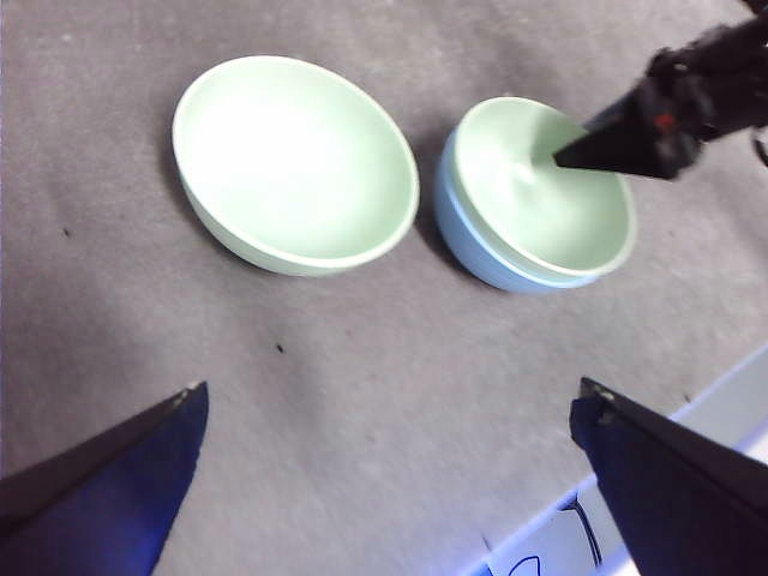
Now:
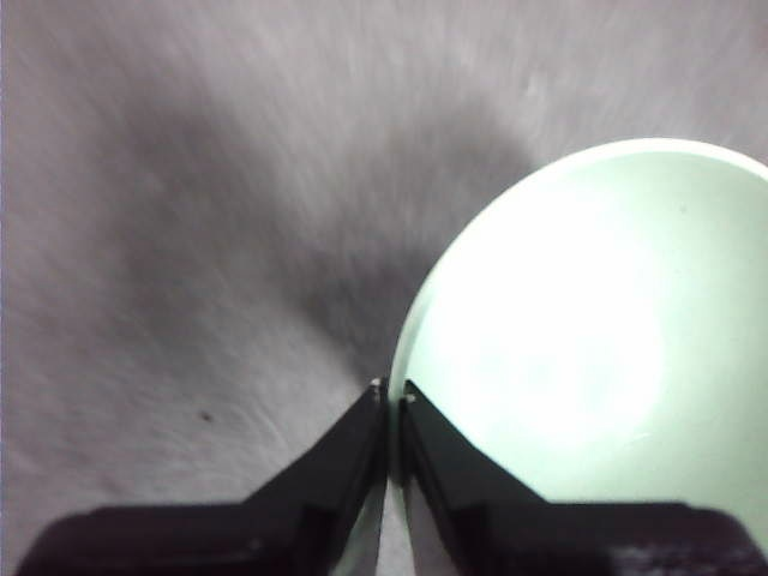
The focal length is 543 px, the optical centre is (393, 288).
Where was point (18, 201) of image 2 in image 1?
[227, 43]
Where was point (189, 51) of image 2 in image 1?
[329, 17]
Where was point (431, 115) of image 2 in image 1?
[452, 92]
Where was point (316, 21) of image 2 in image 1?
[396, 30]
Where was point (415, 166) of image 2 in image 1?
[441, 110]
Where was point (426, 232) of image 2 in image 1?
[444, 142]
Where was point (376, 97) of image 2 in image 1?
[424, 73]
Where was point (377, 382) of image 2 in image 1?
on the gripper
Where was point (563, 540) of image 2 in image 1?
on the gripper
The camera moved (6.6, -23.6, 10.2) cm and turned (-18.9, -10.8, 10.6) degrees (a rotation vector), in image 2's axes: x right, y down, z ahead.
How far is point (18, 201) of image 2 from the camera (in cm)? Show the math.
Same point in image 1: (227, 43)
Lens distortion: small
Corrected for the turn = (227, 43) rotated by (18.9, 10.8, -10.6) degrees = (243, -162)
Disparity in y = -162 - 201 = -363 px
Pixels from centre = -162 - 288 = -450 px
Depth = (focal length × move down - pixels from centre × move ahead) / disparity = (543 × (-23.6) - (-450) × 10.2) / (-363) = (-12814.8 - (-4590)) / (-363) = -8224.8 / (-363) = 22.7 cm
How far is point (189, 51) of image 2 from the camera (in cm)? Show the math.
Same point in image 1: (329, 17)
Lens distortion: small
Corrected for the turn = (329, 17) rotated by (18.9, 10.8, -10.6) degrees = (348, -242)
Disparity in y = -242 - 51 = -293 px
Pixels from centre = -242 - 288 = -530 px
Depth = (focal length × move down - pixels from centre × move ahead) / disparity = (543 × (-23.6) - (-530) × 10.2) / (-293) = (-12814.8 - (-5406)) / (-293) = -7408.8 / (-293) = 25.3 cm
